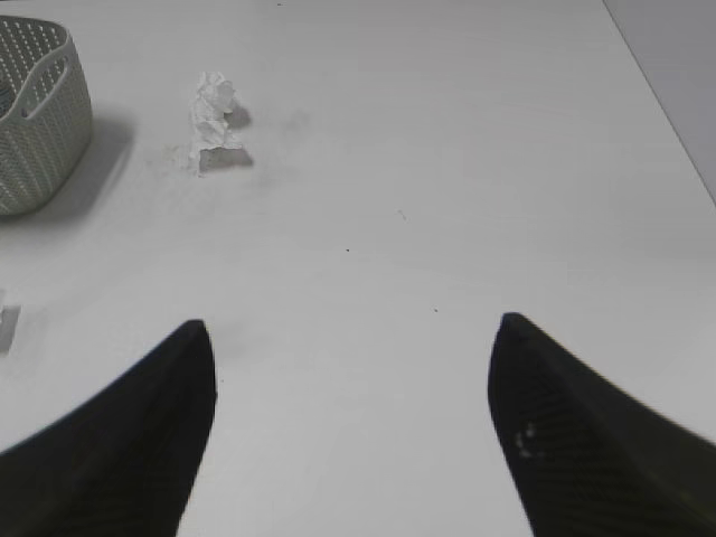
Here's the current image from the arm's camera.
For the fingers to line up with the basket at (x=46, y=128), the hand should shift 216 millimetres left.
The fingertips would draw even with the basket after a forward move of 304 millimetres.
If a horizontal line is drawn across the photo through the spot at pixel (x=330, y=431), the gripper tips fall above it.
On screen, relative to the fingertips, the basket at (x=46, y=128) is higher.
